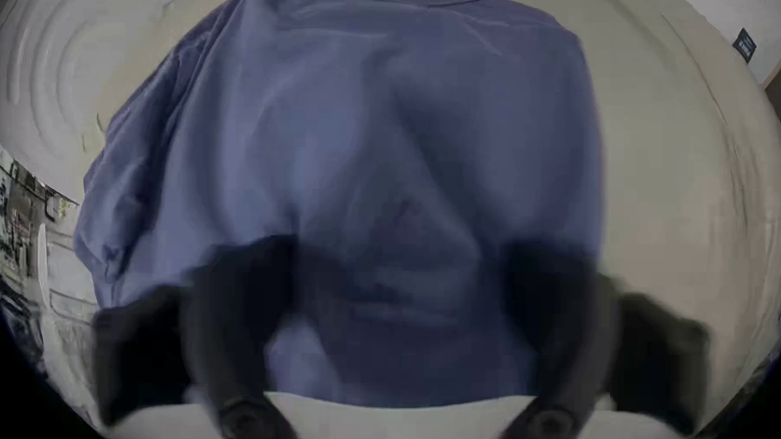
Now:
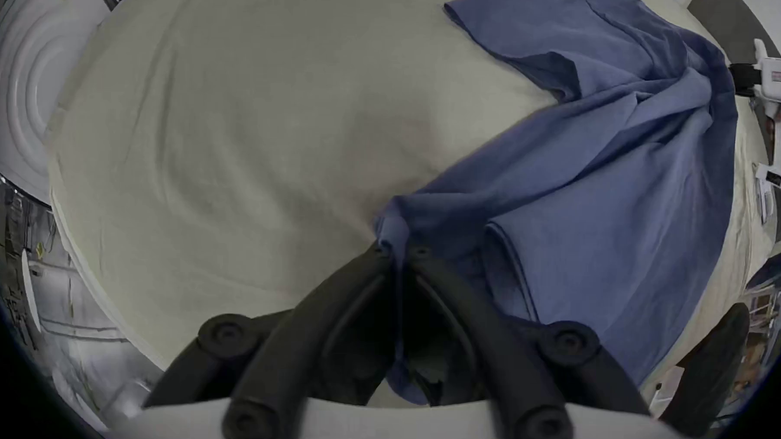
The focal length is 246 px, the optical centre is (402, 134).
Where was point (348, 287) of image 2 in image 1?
on the gripper
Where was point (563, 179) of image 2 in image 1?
out of view
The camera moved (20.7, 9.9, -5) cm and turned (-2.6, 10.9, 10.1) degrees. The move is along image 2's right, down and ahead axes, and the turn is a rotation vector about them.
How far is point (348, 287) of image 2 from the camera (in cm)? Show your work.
Match in image 1: it moves with the camera, so can't triangulate
Depth ≈ 6.8 cm
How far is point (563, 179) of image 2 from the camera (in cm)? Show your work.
Match in image 1: out of view, so can't triangulate
Depth ≈ 13.1 cm
